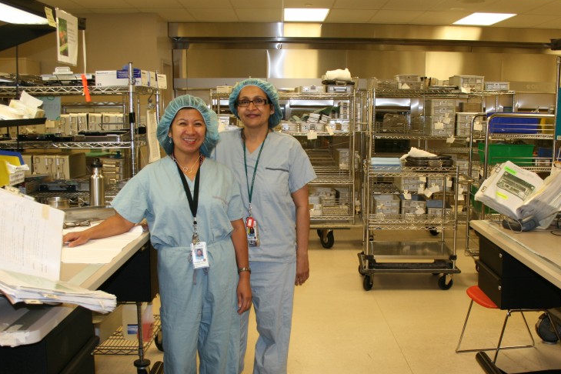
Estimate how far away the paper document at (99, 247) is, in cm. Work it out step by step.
Edges: (61, 259), (141, 235)
True span ~ 30.9 cm
Apparent span = sqrt((141 - 61)**2 + (259 - 235)**2) = 84 px
Focal length ~ 550 px
Depth = focal length * true span / apparent span = 550 * 30.9 / 84 = 202.3 cm
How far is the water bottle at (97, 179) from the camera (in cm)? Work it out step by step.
Edges: (96, 158), (97, 206)
True span ~ 26.3 cm
Apparent span = sqrt((97 - 96)**2 + (206 - 158)**2) = 48 px
Depth = focal length * true span / apparent span = 550 * 26.3 / 48 = 301.4 cm
